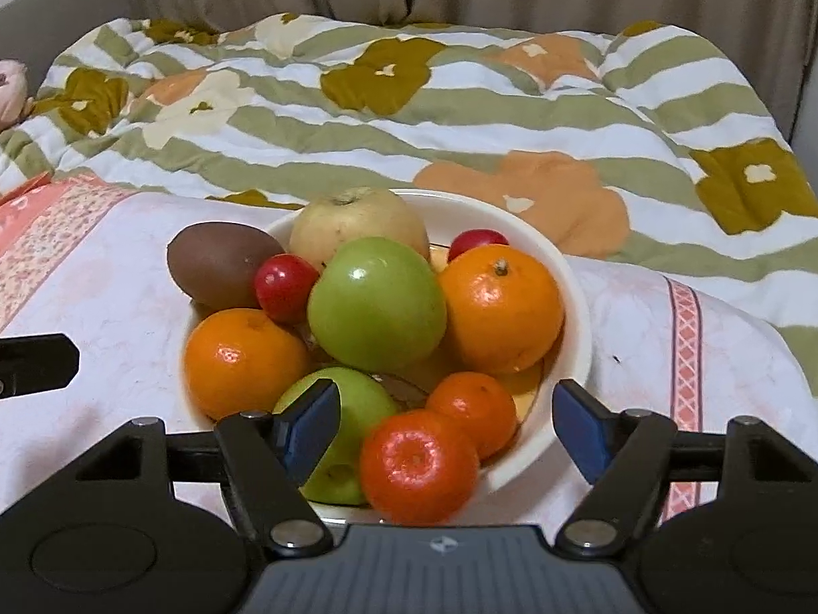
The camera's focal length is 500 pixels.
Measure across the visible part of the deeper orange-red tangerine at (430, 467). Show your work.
Actual span ~ 3.9 cm
Opposite edges: (359, 467), (480, 467)
Span in the image = 480 - 359 = 121 px
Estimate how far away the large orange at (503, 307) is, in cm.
22.2
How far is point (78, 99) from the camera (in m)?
0.961
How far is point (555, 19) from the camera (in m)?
1.137
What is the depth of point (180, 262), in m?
0.225
